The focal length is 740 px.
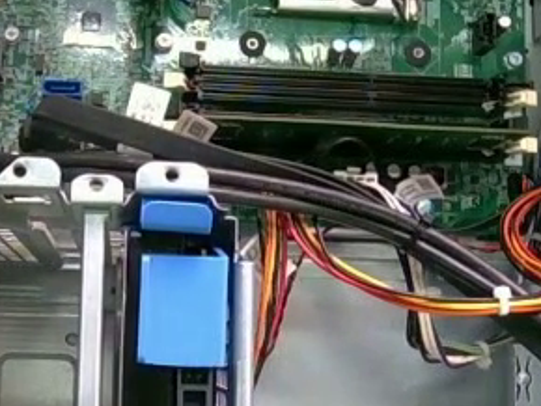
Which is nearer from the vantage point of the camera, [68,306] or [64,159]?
[64,159]

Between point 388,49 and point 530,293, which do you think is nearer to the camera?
point 530,293

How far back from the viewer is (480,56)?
0.361 meters

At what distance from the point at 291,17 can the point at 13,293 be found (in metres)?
0.174

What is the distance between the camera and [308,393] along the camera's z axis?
331mm

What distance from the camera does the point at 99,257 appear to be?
174 millimetres

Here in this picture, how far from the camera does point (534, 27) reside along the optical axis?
0.378 metres

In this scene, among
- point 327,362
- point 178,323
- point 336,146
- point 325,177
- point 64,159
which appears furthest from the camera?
point 327,362

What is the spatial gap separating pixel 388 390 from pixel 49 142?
0.186 metres

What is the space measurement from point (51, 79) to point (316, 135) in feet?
0.375

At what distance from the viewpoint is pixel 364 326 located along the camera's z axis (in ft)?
1.127

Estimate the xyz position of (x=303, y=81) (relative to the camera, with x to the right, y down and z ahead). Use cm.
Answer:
(1.3, -5.2, 33.3)

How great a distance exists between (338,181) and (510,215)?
8.5 centimetres

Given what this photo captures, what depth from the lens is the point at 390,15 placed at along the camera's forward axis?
0.351 metres

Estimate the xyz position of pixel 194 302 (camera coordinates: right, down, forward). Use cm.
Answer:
(-1.8, 2.3, 17.2)

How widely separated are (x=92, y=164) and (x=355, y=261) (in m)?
0.145

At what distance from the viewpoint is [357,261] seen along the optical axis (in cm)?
34.8

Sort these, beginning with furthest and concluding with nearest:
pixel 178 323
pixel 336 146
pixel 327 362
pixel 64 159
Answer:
pixel 327 362 > pixel 336 146 > pixel 64 159 > pixel 178 323

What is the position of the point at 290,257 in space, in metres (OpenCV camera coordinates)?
(0.008, 0.025, 0.339)

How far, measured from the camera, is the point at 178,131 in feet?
0.877

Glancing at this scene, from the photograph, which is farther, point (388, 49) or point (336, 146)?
point (388, 49)

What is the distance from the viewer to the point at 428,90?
13.61 inches

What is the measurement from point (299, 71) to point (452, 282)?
0.389 feet
